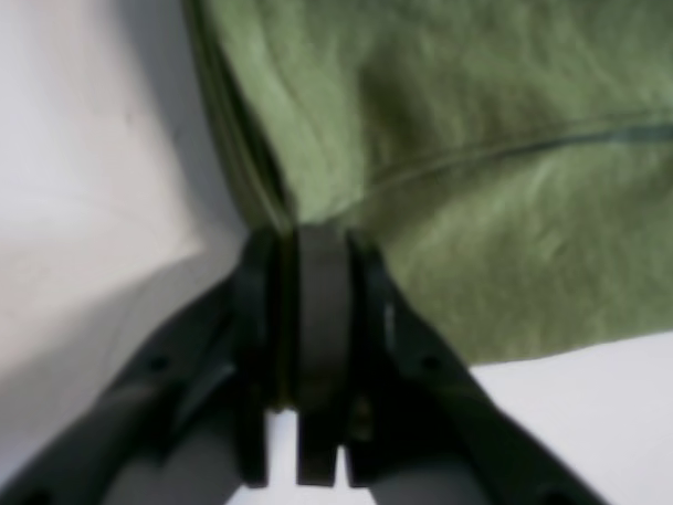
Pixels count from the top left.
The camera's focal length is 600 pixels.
Which sits closer to the camera, the spot at column 412, row 490 or the spot at column 561, row 229, in this frame?
the spot at column 412, row 490

From the camera, how far is the spot at column 219, row 253? A rough figure will do.
12 cm

Say the depth of the spot at column 456, row 229. A rough figure will do.
12 cm

What's the distance to the spot at column 88, row 61 from the camera position? A rough figure will do.
11 cm

does the spot at column 130, row 229 exceed 7 cm in distance from the camera
Answer yes or no.
yes

